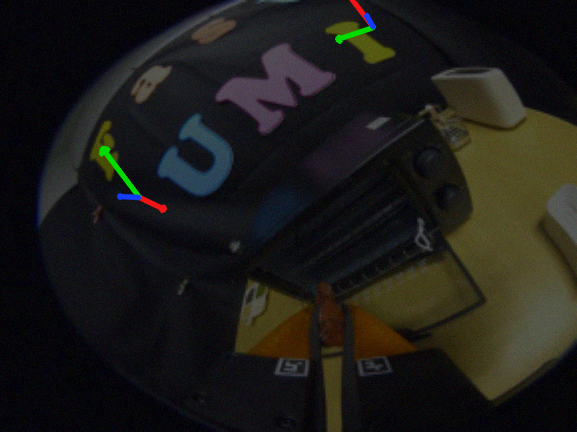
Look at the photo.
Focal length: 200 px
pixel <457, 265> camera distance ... 19.1 cm.
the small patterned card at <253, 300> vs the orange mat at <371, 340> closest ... The orange mat.
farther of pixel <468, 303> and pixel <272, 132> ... Pixel <272, 132>.
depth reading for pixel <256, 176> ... 76.0 cm.
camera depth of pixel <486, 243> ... 17.0 cm.
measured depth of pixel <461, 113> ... 30.7 cm.
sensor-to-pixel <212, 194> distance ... 79.8 cm.
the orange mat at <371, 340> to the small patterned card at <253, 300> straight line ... 57.6 cm.
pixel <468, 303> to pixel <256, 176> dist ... 76.2 cm.
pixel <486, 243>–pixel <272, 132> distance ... 71.7 cm.
